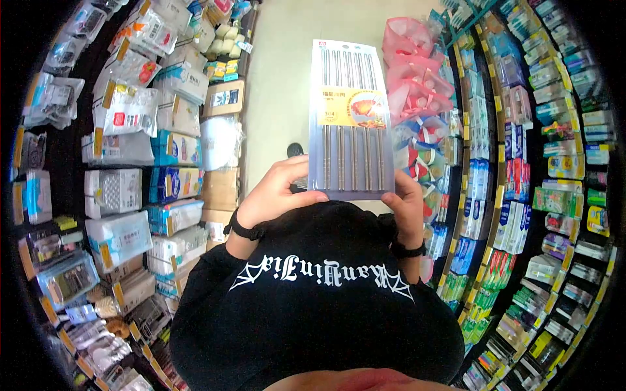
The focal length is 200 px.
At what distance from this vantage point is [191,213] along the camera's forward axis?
35.03 inches

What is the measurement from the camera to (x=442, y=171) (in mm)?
1122

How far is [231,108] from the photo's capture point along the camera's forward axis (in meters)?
1.148

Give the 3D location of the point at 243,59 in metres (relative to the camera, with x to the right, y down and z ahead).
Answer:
(-0.543, -1.001, 1.136)

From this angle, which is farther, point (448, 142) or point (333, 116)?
point (448, 142)

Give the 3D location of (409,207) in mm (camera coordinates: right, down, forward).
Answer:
(124, 15, 252)

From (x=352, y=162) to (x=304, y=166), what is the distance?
6.2cm

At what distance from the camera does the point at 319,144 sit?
0.253 meters

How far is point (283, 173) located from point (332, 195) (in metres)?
0.066

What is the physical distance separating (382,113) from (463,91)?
4.005 ft

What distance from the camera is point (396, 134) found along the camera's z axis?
127.1 cm

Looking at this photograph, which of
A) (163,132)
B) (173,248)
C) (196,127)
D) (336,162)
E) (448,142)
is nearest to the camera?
(336,162)

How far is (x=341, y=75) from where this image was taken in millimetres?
265

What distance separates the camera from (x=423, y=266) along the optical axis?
1196 mm

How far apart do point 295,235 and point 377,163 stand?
15.9 centimetres

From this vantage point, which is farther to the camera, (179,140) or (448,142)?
(448,142)

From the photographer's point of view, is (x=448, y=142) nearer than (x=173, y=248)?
No

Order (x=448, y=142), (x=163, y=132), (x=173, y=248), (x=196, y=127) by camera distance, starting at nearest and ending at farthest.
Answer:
(x=163, y=132), (x=173, y=248), (x=196, y=127), (x=448, y=142)

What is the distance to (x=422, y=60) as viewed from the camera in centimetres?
99.3

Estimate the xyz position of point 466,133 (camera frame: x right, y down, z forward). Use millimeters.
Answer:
(909, -386, 933)

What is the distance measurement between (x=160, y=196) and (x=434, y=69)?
1.794 meters

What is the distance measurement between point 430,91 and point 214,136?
56.02 inches

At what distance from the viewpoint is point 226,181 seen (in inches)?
45.96
